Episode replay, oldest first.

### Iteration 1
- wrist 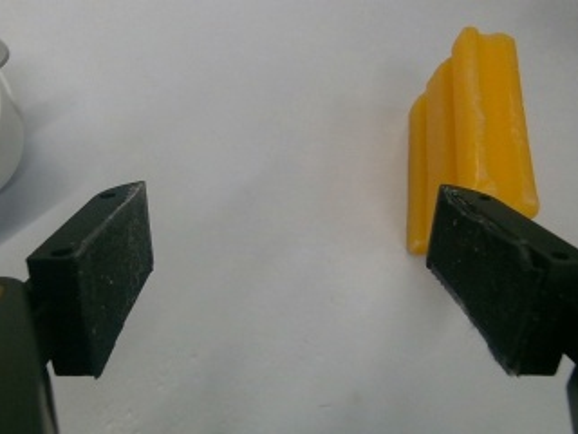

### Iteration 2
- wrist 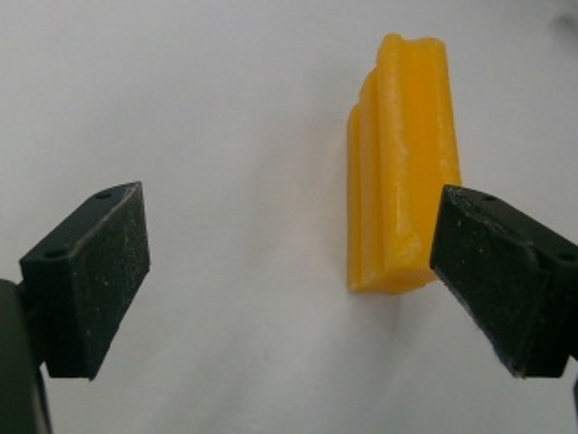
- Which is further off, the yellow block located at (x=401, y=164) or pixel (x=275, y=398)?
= pixel (x=275, y=398)
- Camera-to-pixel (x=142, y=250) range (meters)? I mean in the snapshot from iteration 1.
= 0.099
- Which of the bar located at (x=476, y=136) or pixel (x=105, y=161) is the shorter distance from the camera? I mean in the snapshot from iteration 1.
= bar located at (x=476, y=136)
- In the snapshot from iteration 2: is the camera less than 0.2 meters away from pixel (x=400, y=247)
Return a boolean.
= true
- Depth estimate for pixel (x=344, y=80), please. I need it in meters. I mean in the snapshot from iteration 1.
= 0.278
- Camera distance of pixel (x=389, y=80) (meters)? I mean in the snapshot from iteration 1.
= 0.284
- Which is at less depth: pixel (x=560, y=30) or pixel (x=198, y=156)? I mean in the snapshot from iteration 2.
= pixel (x=198, y=156)
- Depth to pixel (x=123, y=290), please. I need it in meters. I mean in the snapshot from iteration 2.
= 0.090
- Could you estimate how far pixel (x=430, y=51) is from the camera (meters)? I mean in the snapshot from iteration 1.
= 0.301
